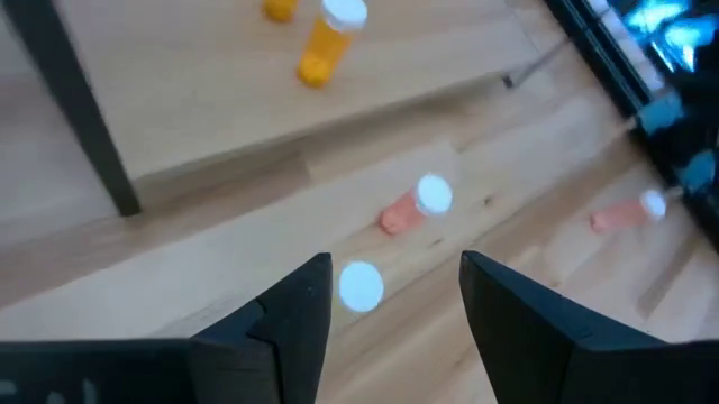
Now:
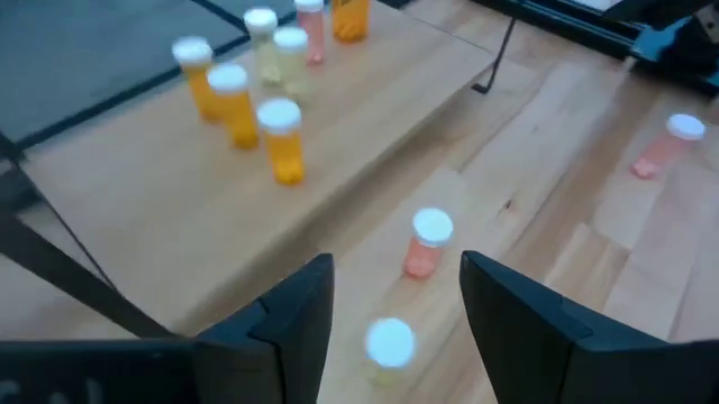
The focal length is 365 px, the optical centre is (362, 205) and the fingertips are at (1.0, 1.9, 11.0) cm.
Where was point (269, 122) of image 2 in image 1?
[331, 10]
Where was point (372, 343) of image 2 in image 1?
[342, 284]
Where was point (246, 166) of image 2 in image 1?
[270, 41]
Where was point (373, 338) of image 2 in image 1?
[345, 279]
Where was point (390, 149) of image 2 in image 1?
[418, 98]
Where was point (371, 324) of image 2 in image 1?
[344, 265]
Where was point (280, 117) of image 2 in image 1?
[344, 10]
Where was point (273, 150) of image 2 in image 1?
[311, 39]
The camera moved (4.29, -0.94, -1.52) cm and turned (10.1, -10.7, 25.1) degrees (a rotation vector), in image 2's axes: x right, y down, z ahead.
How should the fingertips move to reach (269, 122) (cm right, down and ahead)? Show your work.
In image 1: (331, 10)
Lens distortion: small
Without the rotation = (331, 10) rotated by (-10.1, 10.7, -25.1) degrees = (337, 101)
Shift in x = 337 - 269 = 68 px
Pixels from centre = 337 - 362 = -25 px
Depth = (focal length · move right - pixels from centre · move ahead) / shift = (365 · 4.29 - (-25) · (-1.52)) / 68 = (1565.85 - 38) / 68 = 1527.85 / 68 = 22.5 cm
Right of the camera = (x - centre x) · depth / focal length = (269 - 362) · 22.5 / 365 = -5.7 cm
Down from the camera = (y - centre y) · depth / focal length = (122 - 205) · 22.5 / 365 = -5.1 cm
Offset = (right, down, depth) - fingertips = (-5.7, -5.1, 22.5) - (1.0, 1.9, 11.0) = (-6.7, -7.0, 11.5) cm
Would the fingertips close on that exact spot? no
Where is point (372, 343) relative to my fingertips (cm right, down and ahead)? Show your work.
In image 1: (342, 284)
Lens distortion: small
Without the rotation = (342, 284) rotated by (-10.1, 10.7, -25.1) degrees = (462, 341)
Shift in x = 462 - 372 = 90 px
Pixels from centre = 462 - 362 = 100 px
Depth = (focal length · move right - pixels from centre · move ahead) / shift = (365 · 4.29 - 100 · (-1.52)) / 90 = (1565.85 - (-152)) / 90 = 1717.85 / 90 = 19.1 cm
Right of the camera = (x - centre x) · depth / focal length = (372 - 362) · 19.1 / 365 = 0.5 cm
Down from the camera = (y - centre y) · depth / focal length = (343 - 205) · 19.1 / 365 = 7.2 cm
Offset = (right, down, depth) - fingertips = (0.5, 7.2, 19.1) - (1.0, 1.9, 11.0) = (-0.5, 5.3, 8.1) cm
Would the fingertips close on that exact spot? no
